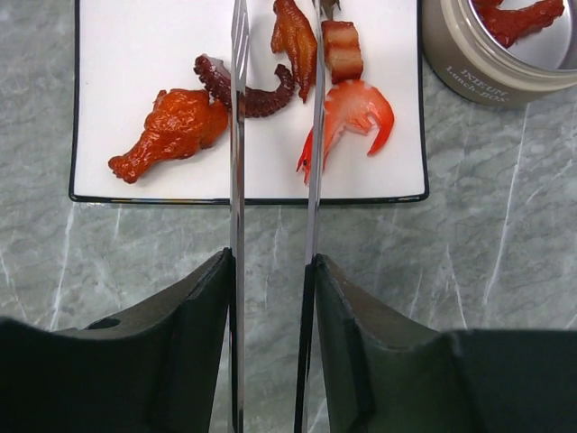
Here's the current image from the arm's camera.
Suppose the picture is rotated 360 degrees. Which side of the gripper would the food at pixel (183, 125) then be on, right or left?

left

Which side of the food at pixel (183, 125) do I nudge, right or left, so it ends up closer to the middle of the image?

left

